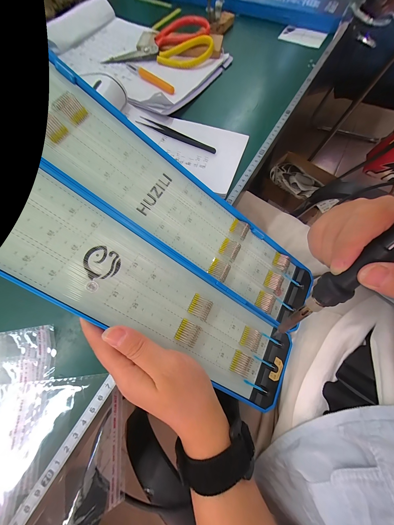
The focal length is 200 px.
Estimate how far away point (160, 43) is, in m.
0.35
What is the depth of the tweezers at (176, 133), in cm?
28.7
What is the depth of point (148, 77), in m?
0.33
